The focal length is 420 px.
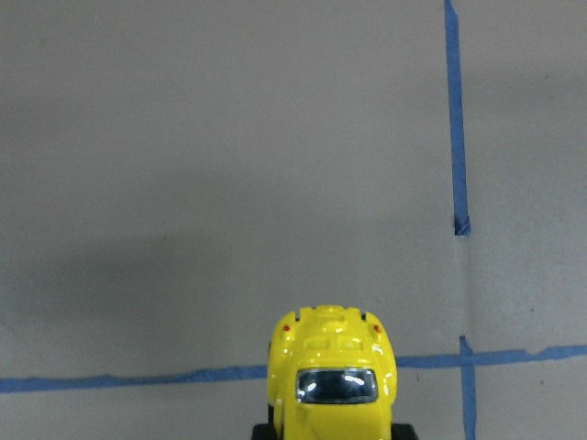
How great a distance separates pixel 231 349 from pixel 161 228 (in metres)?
0.10

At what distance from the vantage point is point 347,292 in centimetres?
30.3

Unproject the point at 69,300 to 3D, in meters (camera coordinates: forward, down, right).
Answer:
(0.288, 0.056, -0.153)

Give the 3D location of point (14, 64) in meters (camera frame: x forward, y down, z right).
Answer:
(0.289, -0.106, -0.192)

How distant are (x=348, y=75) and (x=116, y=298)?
8.92 inches

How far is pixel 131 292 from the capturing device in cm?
29.2

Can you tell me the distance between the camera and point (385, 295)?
0.31m

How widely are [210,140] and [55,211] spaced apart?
11.6cm

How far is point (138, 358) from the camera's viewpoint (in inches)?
11.46

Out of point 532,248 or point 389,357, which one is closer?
point 389,357

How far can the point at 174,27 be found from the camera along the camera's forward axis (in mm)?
298

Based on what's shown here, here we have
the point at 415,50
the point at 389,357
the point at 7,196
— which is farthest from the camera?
the point at 415,50

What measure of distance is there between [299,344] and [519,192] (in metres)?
0.25

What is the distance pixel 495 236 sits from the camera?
12.34 inches

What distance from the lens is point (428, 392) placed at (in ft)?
1.01

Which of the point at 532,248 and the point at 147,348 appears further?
the point at 532,248

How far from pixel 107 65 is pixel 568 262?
364 mm

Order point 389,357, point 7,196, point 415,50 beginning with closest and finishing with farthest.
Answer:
point 389,357 < point 7,196 < point 415,50

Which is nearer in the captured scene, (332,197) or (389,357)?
(389,357)

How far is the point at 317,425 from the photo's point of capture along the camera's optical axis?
0.12 meters

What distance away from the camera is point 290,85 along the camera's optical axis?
0.30m

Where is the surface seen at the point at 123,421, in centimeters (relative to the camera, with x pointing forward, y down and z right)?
(29.0, 13.9, -11.7)

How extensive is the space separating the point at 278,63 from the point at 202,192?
0.11m
